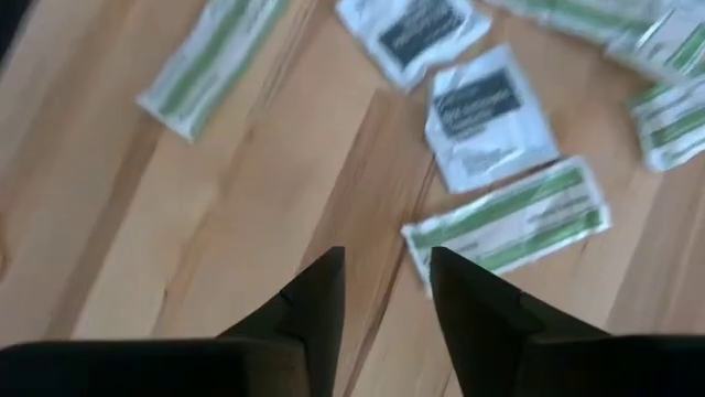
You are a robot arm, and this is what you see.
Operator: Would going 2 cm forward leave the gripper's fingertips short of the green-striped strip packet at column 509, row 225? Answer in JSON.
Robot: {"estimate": true}
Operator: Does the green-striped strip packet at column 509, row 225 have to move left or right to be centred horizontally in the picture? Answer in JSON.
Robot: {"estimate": "left"}
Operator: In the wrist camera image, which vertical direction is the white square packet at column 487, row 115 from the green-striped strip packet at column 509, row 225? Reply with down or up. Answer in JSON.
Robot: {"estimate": "up"}
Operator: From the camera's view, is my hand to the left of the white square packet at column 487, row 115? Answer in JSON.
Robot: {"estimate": true}
